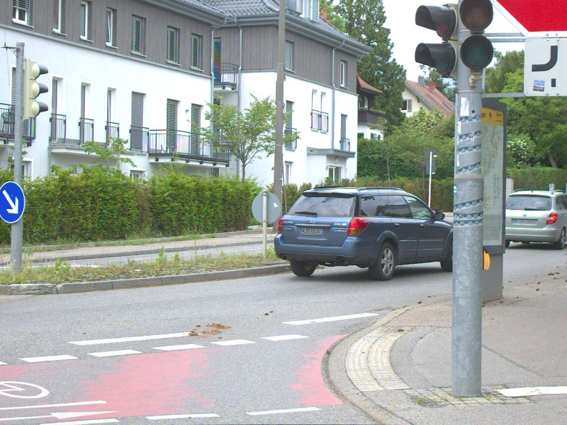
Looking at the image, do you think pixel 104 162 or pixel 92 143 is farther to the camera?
pixel 92 143

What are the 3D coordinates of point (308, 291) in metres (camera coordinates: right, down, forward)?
(0.37, 1.16, 18.02)

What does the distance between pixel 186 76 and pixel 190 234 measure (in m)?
15.3

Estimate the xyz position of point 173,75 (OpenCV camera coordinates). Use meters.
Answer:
(-4.51, -5.60, 49.85)

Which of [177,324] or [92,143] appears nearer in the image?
[177,324]

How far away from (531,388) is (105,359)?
3.85 metres

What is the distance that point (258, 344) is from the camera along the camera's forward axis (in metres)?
12.1

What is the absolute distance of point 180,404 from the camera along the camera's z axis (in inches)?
343

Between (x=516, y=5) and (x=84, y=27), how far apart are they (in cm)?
3664

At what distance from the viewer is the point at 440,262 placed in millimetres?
21350

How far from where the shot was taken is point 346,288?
18335 mm

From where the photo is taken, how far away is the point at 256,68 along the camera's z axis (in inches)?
2344

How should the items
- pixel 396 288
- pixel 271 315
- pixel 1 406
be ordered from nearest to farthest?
1. pixel 1 406
2. pixel 271 315
3. pixel 396 288

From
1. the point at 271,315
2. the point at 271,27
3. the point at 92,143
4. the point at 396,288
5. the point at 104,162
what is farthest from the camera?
the point at 271,27

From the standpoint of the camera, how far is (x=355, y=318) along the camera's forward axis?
14.4 m

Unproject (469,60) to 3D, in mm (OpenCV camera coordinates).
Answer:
(1372, -1116, 8958)

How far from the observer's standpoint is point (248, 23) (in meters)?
59.5

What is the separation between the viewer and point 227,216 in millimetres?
38790

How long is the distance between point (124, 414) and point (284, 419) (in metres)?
1.11

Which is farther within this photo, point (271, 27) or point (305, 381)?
point (271, 27)

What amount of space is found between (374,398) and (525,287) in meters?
10.3

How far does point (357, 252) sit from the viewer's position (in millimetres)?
18867

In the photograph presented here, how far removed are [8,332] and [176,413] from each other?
4769 mm
